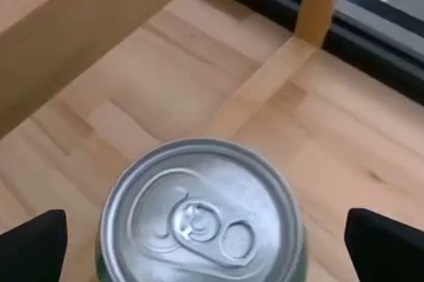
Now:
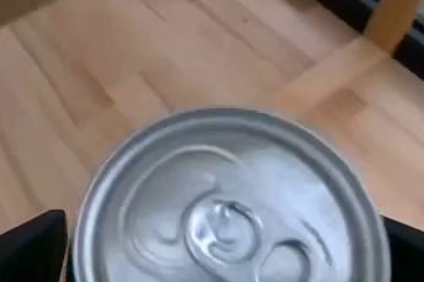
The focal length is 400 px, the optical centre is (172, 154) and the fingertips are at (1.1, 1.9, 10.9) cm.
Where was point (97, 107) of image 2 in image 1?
[81, 136]
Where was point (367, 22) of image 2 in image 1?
[296, 23]
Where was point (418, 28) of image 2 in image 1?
[339, 22]
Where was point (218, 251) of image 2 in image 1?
[194, 236]
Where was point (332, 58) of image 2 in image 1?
[273, 58]
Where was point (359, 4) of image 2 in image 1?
[288, 9]
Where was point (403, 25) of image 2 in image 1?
[325, 21]
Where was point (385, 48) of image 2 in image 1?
[314, 43]
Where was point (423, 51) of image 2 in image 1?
[346, 43]
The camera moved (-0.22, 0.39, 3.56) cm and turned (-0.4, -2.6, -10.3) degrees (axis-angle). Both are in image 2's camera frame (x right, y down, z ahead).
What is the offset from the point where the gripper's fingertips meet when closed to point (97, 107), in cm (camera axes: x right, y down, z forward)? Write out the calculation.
Match in image 1: (81, 136)
Lens distortion: small
Corrected for the turn = (81, 136) rotated by (0.4, 2.6, 10.3) degrees = (105, 119)
Shift in y = 119 − 107 = 12 px
Pixels from centre = 119 − 154 = -35 px
Depth = (focal length × move down − pixels from centre × move ahead) / shift = (400 × 0.39 − (-35) × 3.56) / 12 = (156 − (-124.6)) / 12 = 280.6 / 12 = 23.4 cm
Right of the camera = (x − centre x) × depth / focal length = (97 − 172) × 23.4 / 400 = -4.4 cm
Down from the camera = (y − centre y) × depth / focal length = (107 − 154) × 23.4 / 400 = -2.7 cm
From the fingertips = (right, down, depth) − fingertips = (-4.4, -2.7, 23.4) − (1.1, 1.9, 10.9) = (-5.5, -4.6, 12.5) cm
If I closed now, would that point be between the fingertips? no
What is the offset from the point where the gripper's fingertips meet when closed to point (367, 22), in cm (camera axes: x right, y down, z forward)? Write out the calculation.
Match in image 1: (296, 23)
Lens distortion: small
Corrected for the turn = (296, 23) rotated by (0.4, 2.6, 10.3) degrees = (339, 44)
Shift in x = 339 − 367 = -28 px
Pixels from centre = 339 − 172 = 167 px
Depth = (focal length × move right − pixels from centre × move ahead) / shift = (400 × (-0.22) − 167 × 3.56) / (-28) = (-88 − 594.52) / (-28) = -682.52 / (-28) = 24.4 cm
Right of the camera ≈ 12.1 cm
Down from the camera ≈ -8.1 cm
From the fingertips = (right, down, depth) − fingertips = (12.1, -8.1, 24.4) − (1.1, 1.9, 10.9) = (11.0, -10.0, 13.5) cm
If I closed now, would that point be between the fingertips? no
